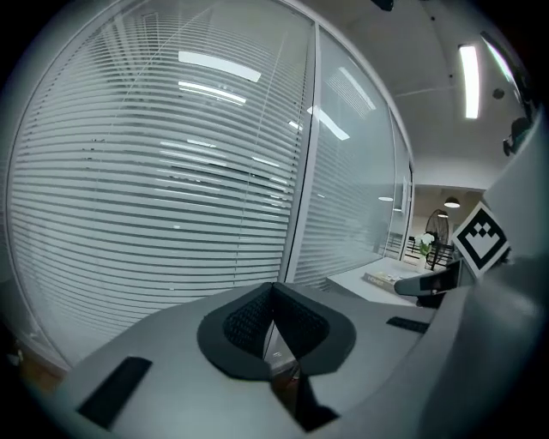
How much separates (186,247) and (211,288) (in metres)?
0.12

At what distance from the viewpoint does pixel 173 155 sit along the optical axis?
21.2cm

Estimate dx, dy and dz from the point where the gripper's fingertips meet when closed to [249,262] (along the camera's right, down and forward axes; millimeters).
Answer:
(-73, 62, 222)

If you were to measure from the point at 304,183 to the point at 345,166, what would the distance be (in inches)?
10.03

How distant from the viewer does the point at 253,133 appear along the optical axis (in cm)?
28.7

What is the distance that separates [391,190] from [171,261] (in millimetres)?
1345

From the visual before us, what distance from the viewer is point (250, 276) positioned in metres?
0.34

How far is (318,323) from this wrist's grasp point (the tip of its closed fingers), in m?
0.05

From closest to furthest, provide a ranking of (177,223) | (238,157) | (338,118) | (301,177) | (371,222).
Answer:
(177,223) < (238,157) < (301,177) < (338,118) < (371,222)

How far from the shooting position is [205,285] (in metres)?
0.28

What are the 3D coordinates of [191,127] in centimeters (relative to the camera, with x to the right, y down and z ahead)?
(-17.7, -20.0, 21.7)

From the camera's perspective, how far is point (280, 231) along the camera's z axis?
0.37 meters

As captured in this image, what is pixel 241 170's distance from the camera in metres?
0.29

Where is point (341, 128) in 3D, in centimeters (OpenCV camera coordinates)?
(28.9, -38.9, 44.5)

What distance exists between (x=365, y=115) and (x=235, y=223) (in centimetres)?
92.6

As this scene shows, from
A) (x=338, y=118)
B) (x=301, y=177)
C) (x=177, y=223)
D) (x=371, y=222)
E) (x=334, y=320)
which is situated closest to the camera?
(x=334, y=320)

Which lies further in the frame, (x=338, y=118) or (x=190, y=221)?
(x=338, y=118)

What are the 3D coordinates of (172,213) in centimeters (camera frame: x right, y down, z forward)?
(-20.9, -1.2, 22.9)

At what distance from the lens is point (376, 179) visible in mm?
637

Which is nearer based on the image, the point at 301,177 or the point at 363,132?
the point at 301,177

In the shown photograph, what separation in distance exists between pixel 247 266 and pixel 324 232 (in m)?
0.30

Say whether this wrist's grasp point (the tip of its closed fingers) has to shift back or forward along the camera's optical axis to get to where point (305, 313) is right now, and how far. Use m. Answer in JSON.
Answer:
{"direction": "back", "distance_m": 0.043}

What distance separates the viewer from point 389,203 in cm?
81.3

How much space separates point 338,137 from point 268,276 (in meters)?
0.58

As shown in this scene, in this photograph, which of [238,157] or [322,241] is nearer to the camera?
[238,157]

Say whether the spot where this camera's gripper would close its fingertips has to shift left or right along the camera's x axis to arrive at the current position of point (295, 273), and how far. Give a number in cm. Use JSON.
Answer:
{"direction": "right", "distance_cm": 6.7}

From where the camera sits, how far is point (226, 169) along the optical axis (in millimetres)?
273
